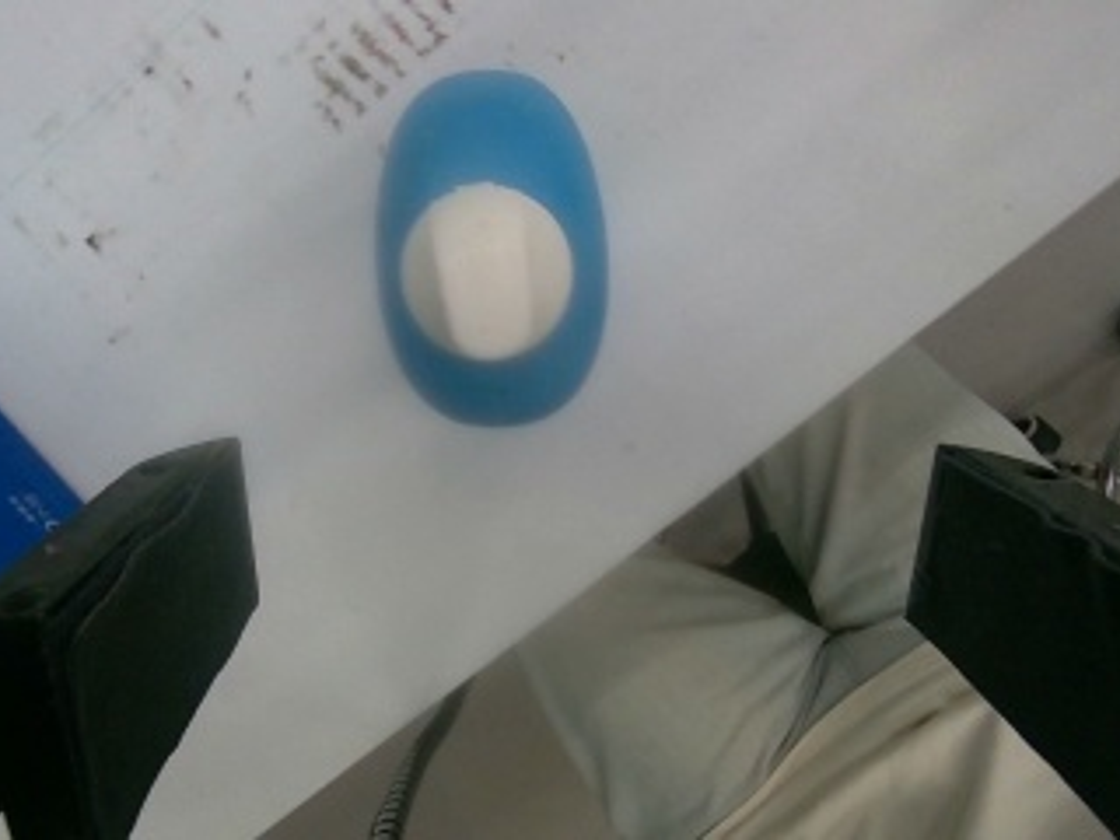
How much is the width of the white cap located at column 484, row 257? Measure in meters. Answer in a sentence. To grasp the white cap located at column 484, row 257, the gripper must open about 0.03 m.
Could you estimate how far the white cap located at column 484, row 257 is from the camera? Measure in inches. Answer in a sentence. The z-distance from the camera to the white cap located at column 484, row 257 is 5 in.
